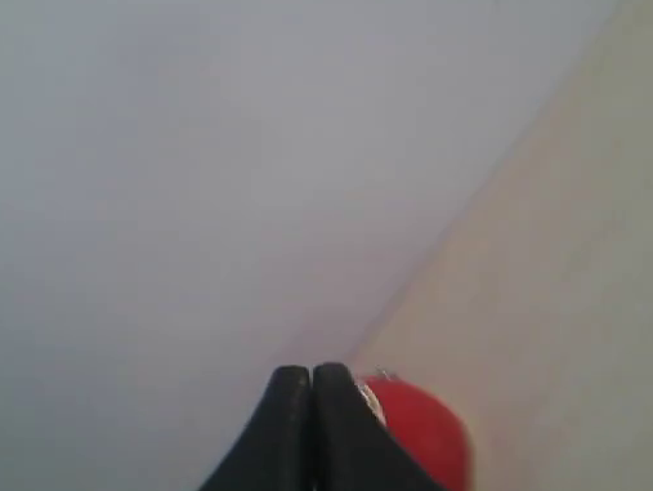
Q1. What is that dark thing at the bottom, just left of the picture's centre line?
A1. It looks like the dark fingers of the gripper, close together.

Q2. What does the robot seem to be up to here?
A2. It may be reaching for or holding something, but the photo doesn't show enough to be sure of the task.

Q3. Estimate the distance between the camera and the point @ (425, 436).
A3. 0.463 meters

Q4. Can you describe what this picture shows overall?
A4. It's a blurry close view with a dark gripper poking in from the bottom and a rounded red object partly hidden behind it. The background is mostly two plain areas, a greyish one on the left and a tan one on the right, meeting along a diagonal line.

